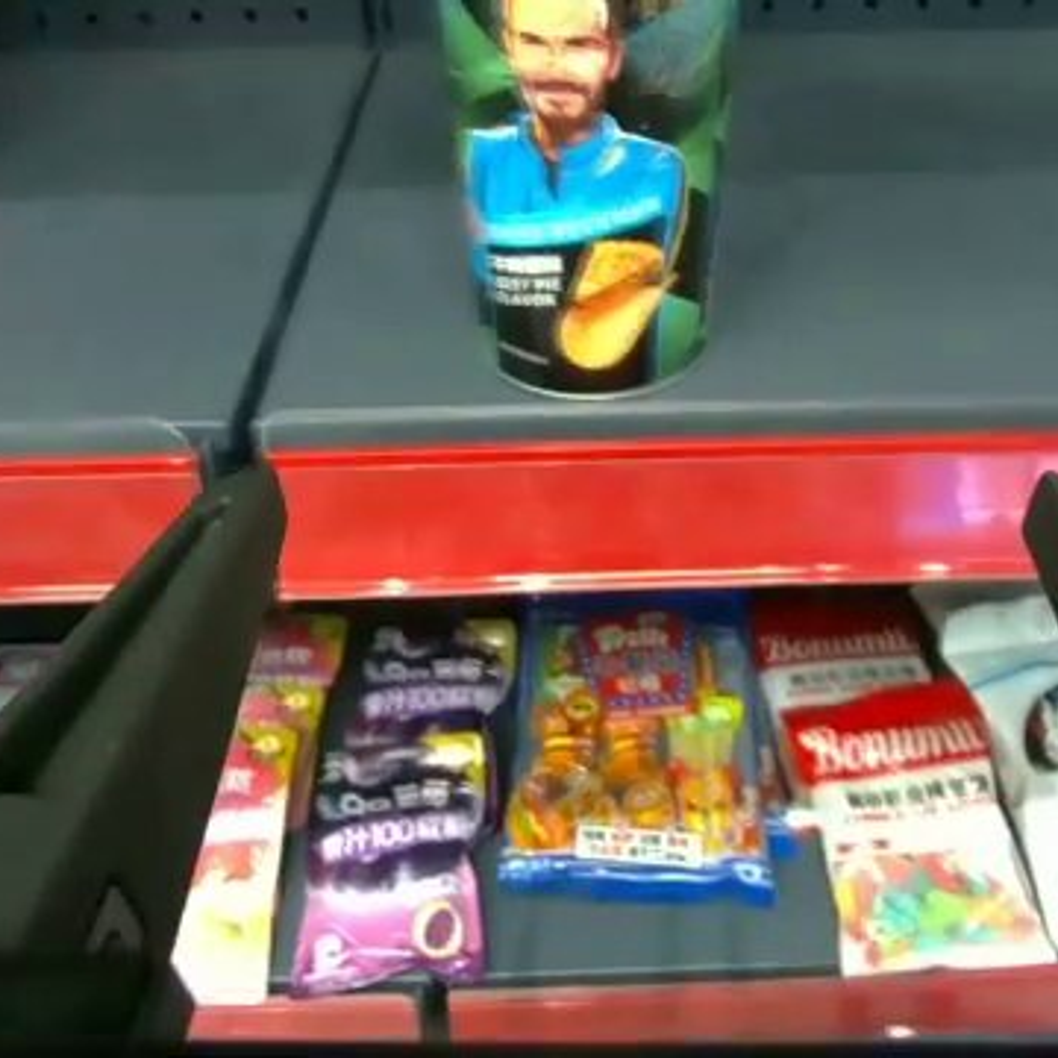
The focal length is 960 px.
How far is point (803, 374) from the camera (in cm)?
25.0
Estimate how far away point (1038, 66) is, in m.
0.428
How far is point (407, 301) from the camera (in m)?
0.273
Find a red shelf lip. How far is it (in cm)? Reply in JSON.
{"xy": [1050, 1000], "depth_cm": 54.8}
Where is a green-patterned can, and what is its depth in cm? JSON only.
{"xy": [586, 77], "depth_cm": 18.9}
